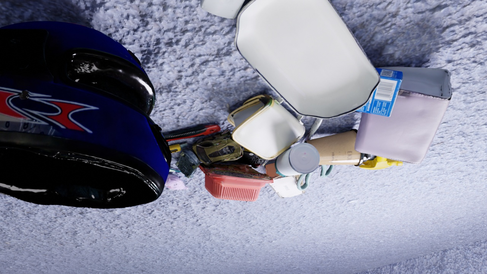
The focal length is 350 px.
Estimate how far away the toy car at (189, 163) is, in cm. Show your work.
Opposite edges: (180, 153), (195, 171)
Physical span across the view ≈ 6.1 cm
Span in pixels = √((195 − 180)² + (171 − 153)²) = 23 px
Depth = focal length × physical span ÷ span in pixels = 350 × 6.1 ÷ 23 = 92.8 cm
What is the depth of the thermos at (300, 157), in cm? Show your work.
Opposite edges: (275, 159), (319, 159)
Physical span across the view ≈ 10.6 cm
Span in pixels = 319 − 275 = 44 px
Depth = focal length × physical span ÷ span in pixels = 350 × 10.6 ÷ 44 = 84.3 cm
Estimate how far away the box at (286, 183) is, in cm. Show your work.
Opposite edges: (273, 162), (285, 197)
Physical span across the view ≈ 10.9 cm
Span in pixels = √((285 − 273)² + (197 − 162)²) = 37 px
Depth = focal length × physical span ÷ span in pixels = 350 × 10.9 ÷ 37 = 103.1 cm
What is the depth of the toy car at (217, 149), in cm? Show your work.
Opposite edges: (198, 158), (239, 144)
Physical span across the view ≈ 10.2 cm
Span in pixels = √((239 − 198)² + (158 − 144)²) = 43 px
Depth = focal length × physical span ÷ span in pixels = 350 × 10.2 ÷ 43 = 83.0 cm
